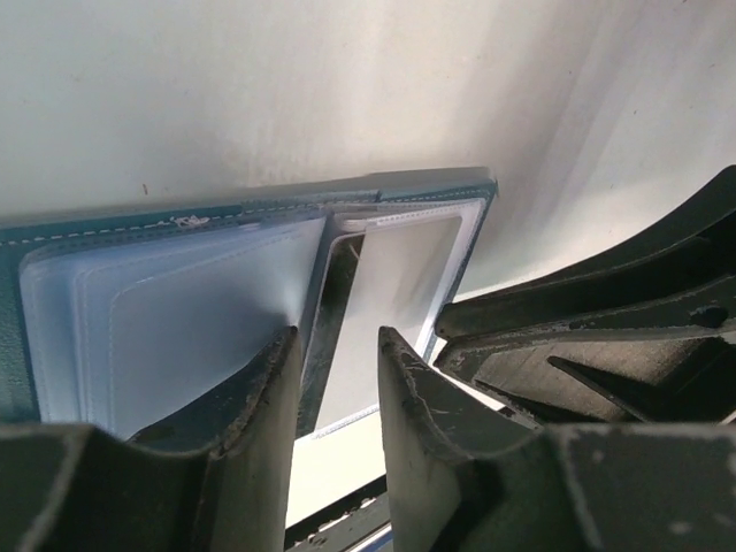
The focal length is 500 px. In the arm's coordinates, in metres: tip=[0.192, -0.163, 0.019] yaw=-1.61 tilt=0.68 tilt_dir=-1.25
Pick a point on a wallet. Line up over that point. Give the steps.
Wallet: at (117, 309)
Where the gripper would land: (320, 321)
Offset right in the image ≈ -0.053 m
Offset up in the image ≈ 0.035 m
Image right, in the arm's axes = (cos(yaw), sin(yaw)) = (cos(-1.61), sin(-1.61)) = (-0.039, -0.999)
Image up, in the arm's axes = (-sin(yaw), cos(yaw)) = (0.999, -0.039)
Move = offset right * image right + offset up * image up = -0.053 * (-0.039, -0.999) + 0.035 * (0.999, -0.039) = (0.037, 0.052) m
Goal = tip + move = (0.192, -0.163) + (0.037, 0.052) = (0.229, -0.111) m
Distance to move = sqrt(0.037^2 + 0.052^2) = 0.064 m
Lined up to begin with (within 0.02 m)? 0.064 >= 0.02, so no
